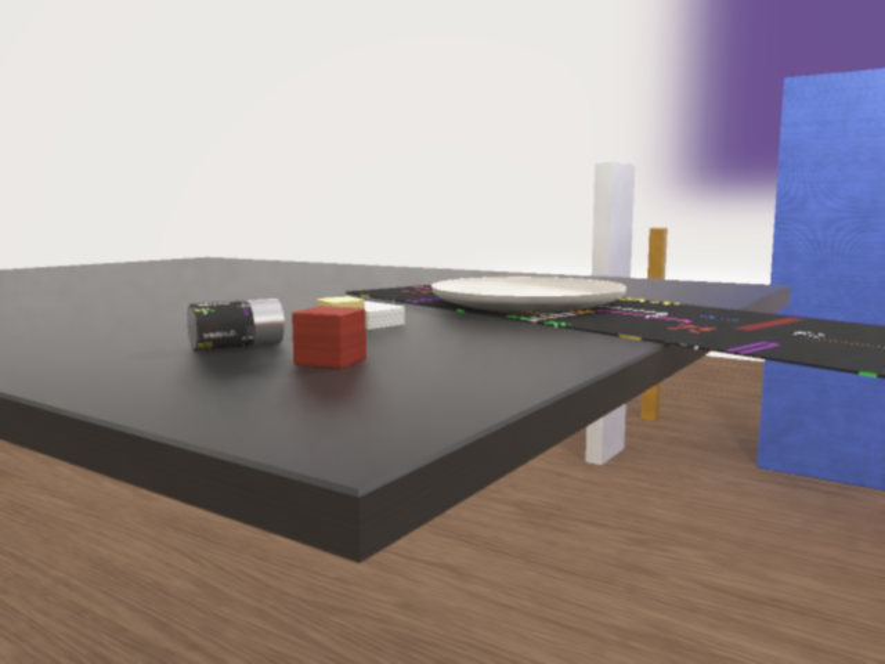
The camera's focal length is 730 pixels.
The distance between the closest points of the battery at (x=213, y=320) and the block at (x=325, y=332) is 5 centimetres.
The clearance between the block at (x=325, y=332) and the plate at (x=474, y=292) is 21 centimetres.
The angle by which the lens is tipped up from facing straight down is 81 degrees.
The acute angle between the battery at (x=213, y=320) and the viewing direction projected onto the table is 59 degrees.
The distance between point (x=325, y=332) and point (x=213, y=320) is 10 centimetres.
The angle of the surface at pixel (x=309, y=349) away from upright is 0 degrees.
